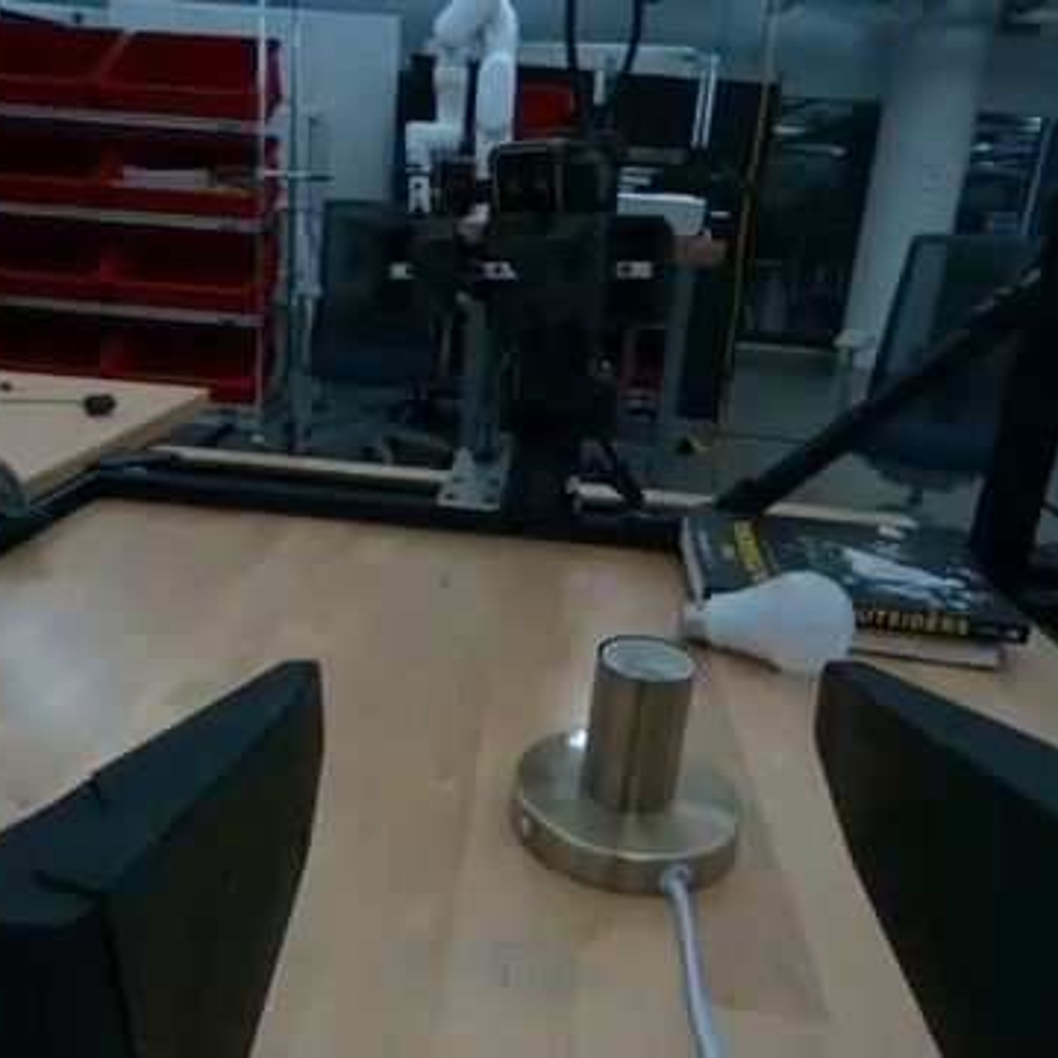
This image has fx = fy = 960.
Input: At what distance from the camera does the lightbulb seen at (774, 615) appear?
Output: 53.9 cm
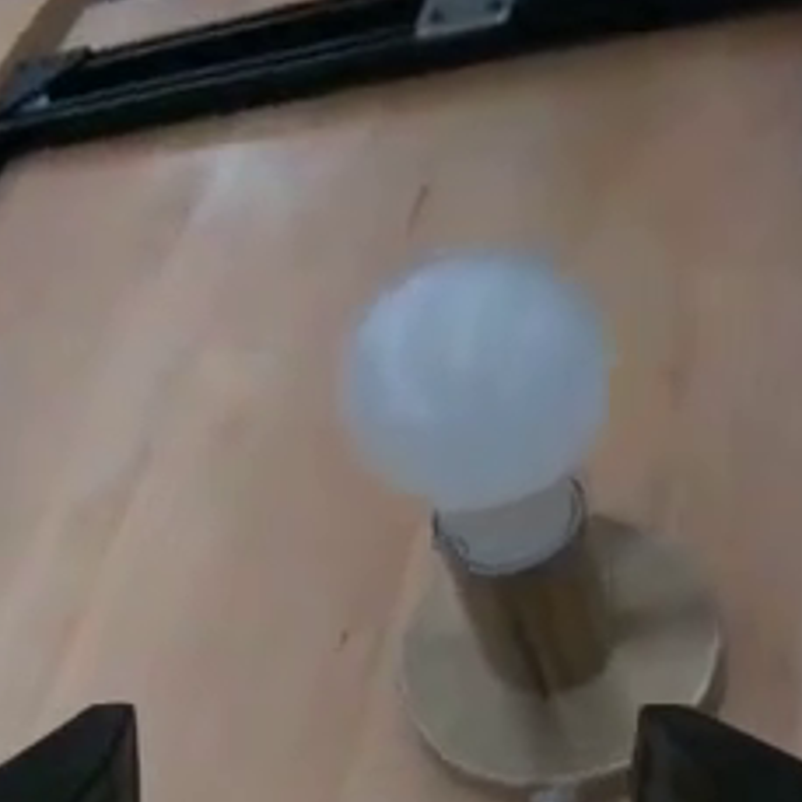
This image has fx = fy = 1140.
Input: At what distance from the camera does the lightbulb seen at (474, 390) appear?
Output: 24.1 cm
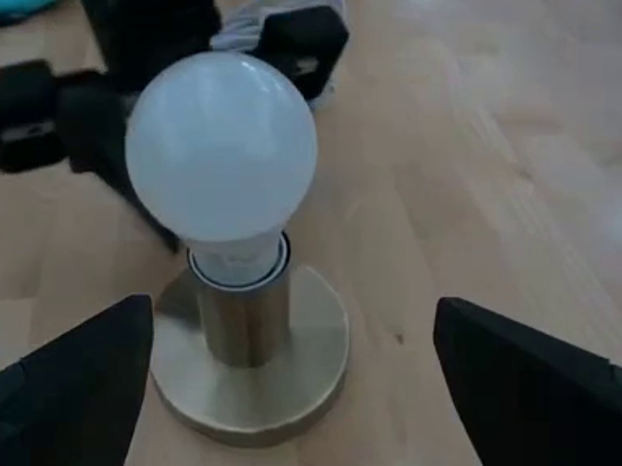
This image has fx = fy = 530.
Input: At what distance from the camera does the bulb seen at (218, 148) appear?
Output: 14.3 cm
